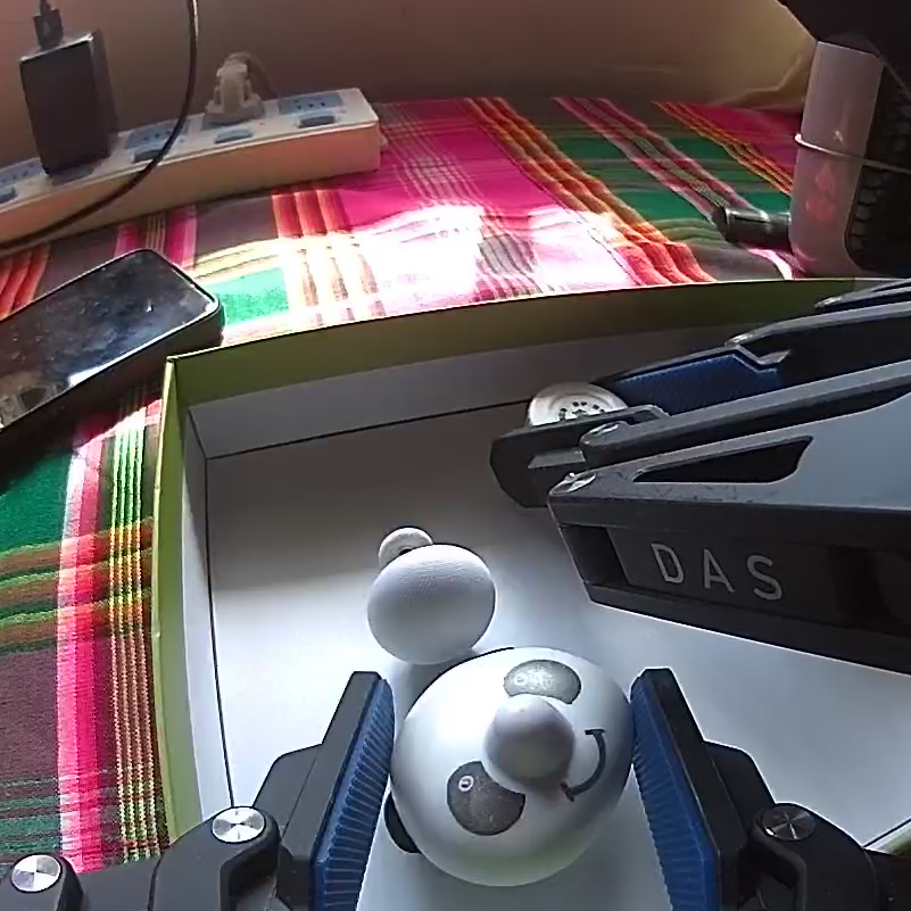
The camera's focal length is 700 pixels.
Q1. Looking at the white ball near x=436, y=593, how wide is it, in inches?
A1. Looks like 1.0 in.

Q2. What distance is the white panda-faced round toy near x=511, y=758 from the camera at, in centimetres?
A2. The depth is 10.0 cm.

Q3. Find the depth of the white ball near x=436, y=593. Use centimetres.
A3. Estimated at 13.1 cm.

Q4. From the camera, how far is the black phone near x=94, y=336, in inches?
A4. The depth is 7.8 in.

